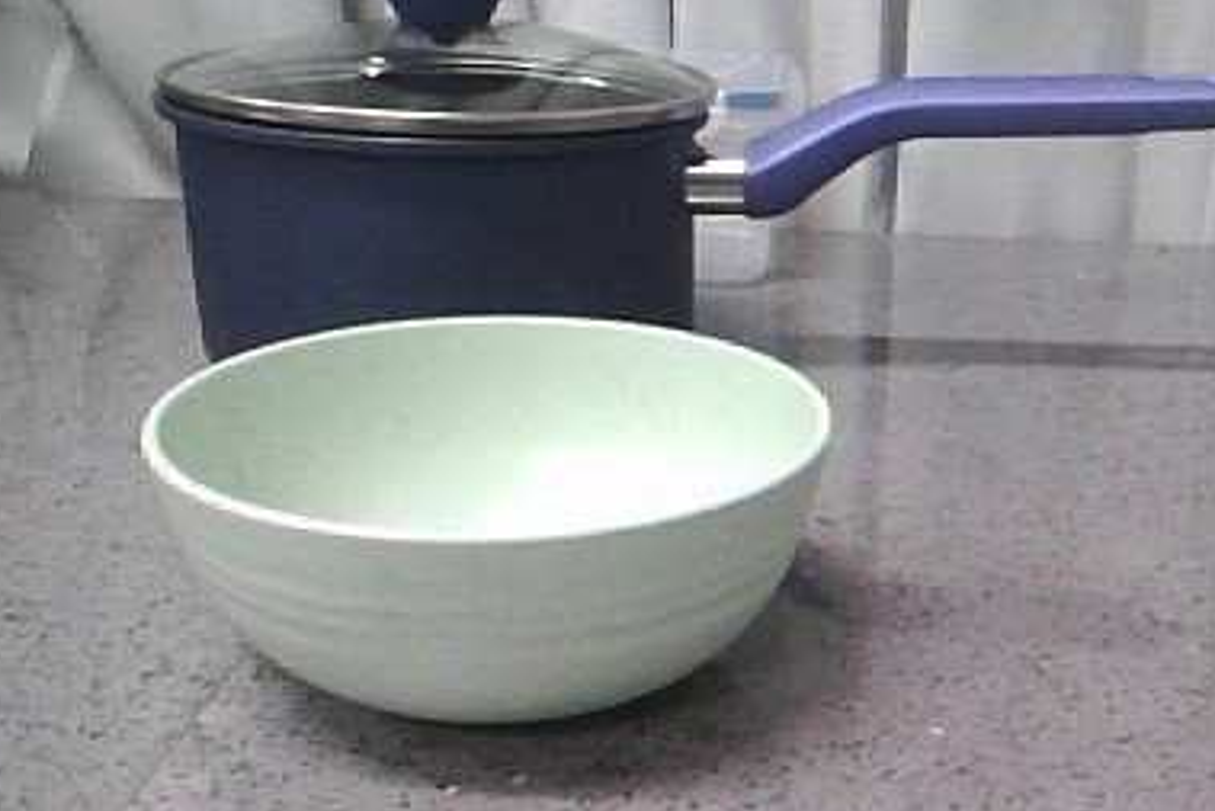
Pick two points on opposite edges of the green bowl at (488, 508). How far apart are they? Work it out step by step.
Physical size: about 11.7 cm
Edge pixels: (171, 520), (809, 520)
Apparent size = 809 - 171 = 638 px
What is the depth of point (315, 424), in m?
0.357
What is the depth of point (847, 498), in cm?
43.6
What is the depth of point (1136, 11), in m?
0.702
